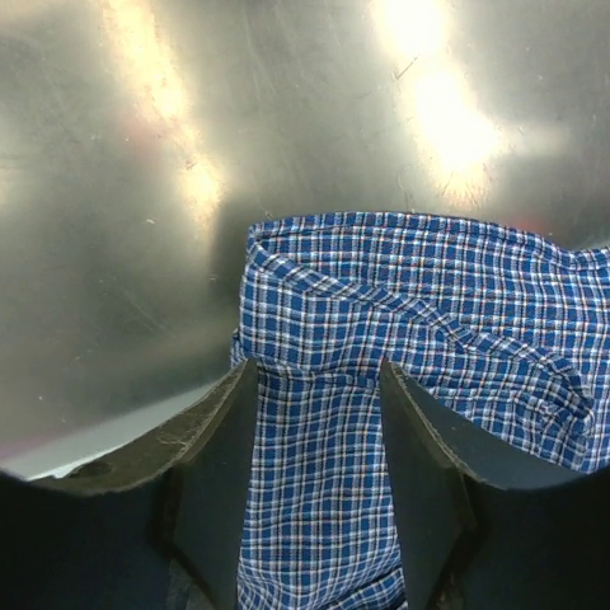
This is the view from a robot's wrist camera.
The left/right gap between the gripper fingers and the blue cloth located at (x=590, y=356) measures 9.3 centimeters to the right.
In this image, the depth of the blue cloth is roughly 17.0 centimeters.
